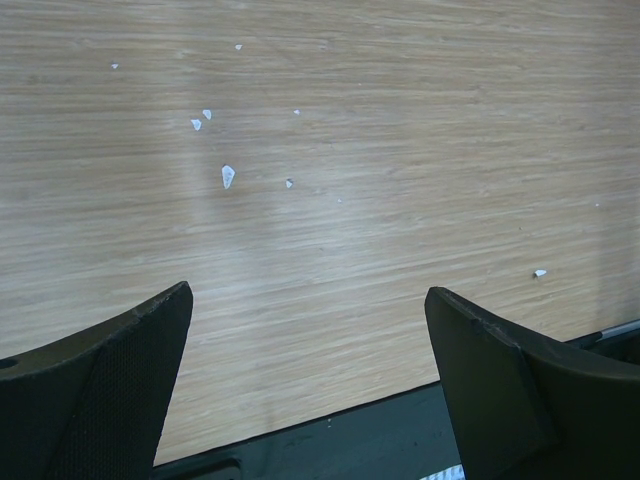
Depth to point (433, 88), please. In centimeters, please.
The camera is 33.4 centimeters from point (433, 88).
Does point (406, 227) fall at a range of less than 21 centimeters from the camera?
No
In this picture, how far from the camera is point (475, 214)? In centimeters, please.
It's 37.6 centimeters away.
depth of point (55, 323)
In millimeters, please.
It's roughly 264 millimeters from the lens.
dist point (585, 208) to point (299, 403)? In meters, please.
Best guess: 0.370 meters.
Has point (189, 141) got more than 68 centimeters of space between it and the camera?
No
